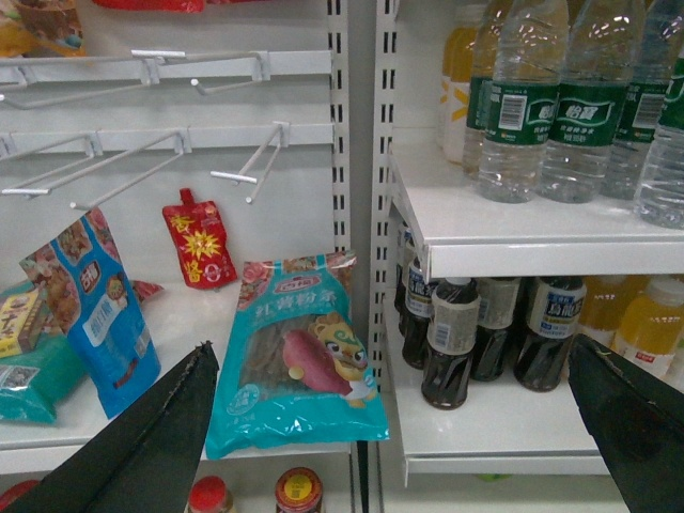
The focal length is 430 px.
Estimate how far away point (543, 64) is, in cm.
39.0
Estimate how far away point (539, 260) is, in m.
0.386
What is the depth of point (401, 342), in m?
0.724
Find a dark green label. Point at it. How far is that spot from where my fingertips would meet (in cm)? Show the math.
Where the fingertips would meet: pixel (387, 366), depth ~ 10.0 cm
Dark green label: pixel (590, 109), depth ~ 40.2 cm
Forward = object depth - fingertip depth = 40.2 - 10.0 = 30.2 cm
Right of the fingertips ~ 21.9 cm
Down from the fingertips ~ -17.5 cm
Straight-line distance = sqrt(forward**2 + right**2 + down**2) = sqrt(30.2**2 + 21.9**2 + (-17.5)**2) = 41.2 cm
